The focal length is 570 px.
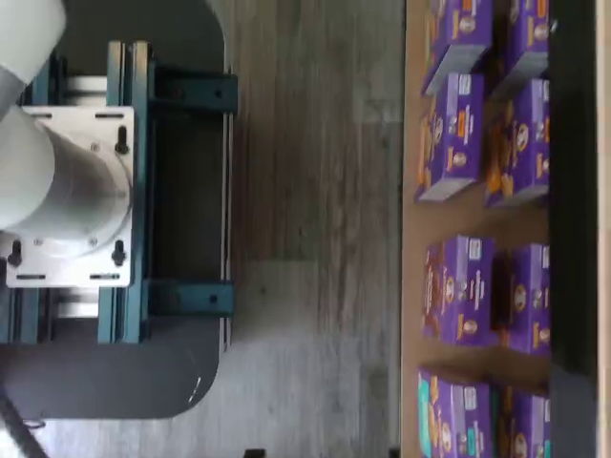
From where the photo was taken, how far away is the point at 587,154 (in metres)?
0.301

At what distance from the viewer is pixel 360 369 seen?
0.982m

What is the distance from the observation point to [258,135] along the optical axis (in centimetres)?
102.0

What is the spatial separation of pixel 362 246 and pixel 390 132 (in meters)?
0.210

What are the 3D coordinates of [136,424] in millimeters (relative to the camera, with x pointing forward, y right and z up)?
(972, -296, -309)

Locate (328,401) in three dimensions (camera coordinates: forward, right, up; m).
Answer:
(0.976, 0.026, -0.274)

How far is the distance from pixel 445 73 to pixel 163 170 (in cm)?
43.8

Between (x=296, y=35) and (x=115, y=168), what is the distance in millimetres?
553

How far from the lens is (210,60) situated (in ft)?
2.268

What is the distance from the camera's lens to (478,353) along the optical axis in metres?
0.916

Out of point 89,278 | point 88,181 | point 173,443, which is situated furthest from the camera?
point 173,443

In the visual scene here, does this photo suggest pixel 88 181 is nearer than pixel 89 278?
Yes

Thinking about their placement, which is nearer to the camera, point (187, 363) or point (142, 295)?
point (142, 295)

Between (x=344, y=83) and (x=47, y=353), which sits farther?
(x=344, y=83)

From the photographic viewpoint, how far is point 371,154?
1017 millimetres

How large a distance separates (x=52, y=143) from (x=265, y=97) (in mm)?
594

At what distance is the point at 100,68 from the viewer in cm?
68.8

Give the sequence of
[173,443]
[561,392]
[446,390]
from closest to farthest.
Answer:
[561,392] → [446,390] → [173,443]

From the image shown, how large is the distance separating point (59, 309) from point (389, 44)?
27.97 inches

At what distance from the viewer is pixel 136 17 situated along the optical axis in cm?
69.6

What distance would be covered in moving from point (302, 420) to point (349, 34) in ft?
2.228

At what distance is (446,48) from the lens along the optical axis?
76.9cm

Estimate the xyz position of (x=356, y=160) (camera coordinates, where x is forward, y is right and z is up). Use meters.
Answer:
(1.016, 0.076, 0.139)
